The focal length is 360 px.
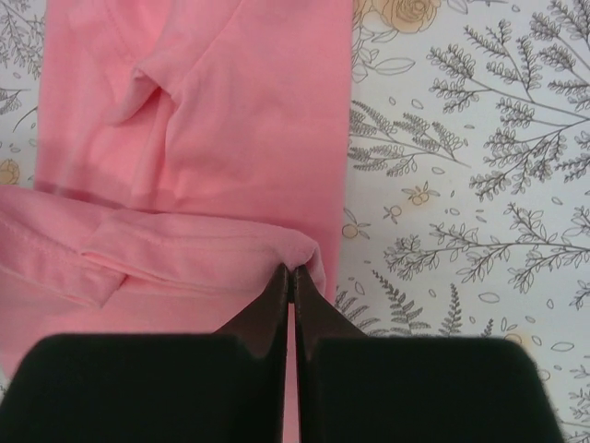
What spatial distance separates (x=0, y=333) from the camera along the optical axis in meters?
0.229

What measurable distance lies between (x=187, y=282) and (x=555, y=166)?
0.192 meters

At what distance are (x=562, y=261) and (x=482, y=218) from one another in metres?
0.046

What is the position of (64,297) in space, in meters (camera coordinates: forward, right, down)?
(0.206, -0.132, 0.041)

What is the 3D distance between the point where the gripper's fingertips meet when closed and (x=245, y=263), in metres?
0.020

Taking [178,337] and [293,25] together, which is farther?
[293,25]

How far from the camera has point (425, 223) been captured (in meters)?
0.197

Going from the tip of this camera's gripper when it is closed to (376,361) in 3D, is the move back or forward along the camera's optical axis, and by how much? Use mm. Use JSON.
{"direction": "back", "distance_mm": 117}

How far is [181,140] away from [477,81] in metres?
0.156

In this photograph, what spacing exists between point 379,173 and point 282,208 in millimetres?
57

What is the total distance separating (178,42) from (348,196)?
0.115 metres

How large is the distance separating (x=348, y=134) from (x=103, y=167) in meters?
0.149

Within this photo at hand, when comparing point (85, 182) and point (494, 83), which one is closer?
point (494, 83)

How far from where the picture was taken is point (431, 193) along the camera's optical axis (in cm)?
19.5

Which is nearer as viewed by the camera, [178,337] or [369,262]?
[178,337]

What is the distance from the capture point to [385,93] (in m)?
0.194

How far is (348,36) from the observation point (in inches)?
7.45

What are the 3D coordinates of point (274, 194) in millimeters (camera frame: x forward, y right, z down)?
(204, -12, -17)

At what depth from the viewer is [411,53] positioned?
0.623 ft

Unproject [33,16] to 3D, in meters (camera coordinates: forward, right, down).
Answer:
(0.228, -0.166, -0.133)

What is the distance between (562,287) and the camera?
0.617 feet

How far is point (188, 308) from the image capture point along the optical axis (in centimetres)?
19.8

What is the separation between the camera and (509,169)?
0.187 m

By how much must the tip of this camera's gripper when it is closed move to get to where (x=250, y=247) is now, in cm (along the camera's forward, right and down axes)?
(0.0, -1.7, -1.0)

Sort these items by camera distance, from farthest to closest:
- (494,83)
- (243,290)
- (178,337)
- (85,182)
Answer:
(85,182), (494,83), (243,290), (178,337)

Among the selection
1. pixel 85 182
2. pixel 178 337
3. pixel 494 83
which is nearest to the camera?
pixel 178 337

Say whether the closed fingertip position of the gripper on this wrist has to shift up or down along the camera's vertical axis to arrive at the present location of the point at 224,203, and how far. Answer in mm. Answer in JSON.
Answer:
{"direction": "up", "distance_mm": 32}
